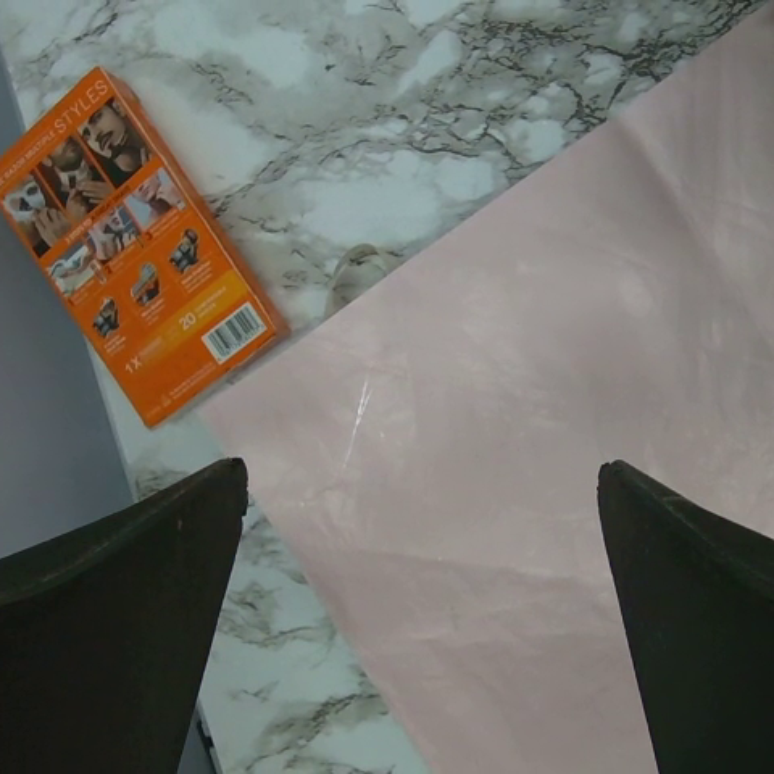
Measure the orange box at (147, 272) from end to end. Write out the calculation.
Actual size ≈ 17.4 cm
Opposite edges: (44, 117), (219, 378)
Size in the image = √((219 − 44)² + (378 − 117)²) = 314 px
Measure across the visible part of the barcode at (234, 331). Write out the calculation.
Actual size ≈ 3.3 cm
Opposite edges: (210, 350), (257, 315)
Size in the image = √((257 − 210)² + (350 − 315)²) = 59 px
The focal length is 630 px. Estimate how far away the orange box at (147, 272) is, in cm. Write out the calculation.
Depth = focal length × actual size / size in the image = 630 × 17.4 / 314 = 34.9 cm
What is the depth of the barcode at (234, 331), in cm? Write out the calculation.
Depth = focal length × actual size / size in the image = 630 × 3.3 / 59 = 35.2 cm
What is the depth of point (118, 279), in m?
0.350
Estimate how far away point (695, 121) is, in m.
0.315
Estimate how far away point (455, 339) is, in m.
0.337
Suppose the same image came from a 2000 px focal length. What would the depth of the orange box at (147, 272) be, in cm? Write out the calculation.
Depth = focal length × actual size / size in the image = 2000 × 17.4 / 314 = 110.8 cm
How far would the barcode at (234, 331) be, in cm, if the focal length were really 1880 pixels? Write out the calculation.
Depth = focal length × actual size / size in the image = 1880 × 3.3 / 59 = 105.2 cm
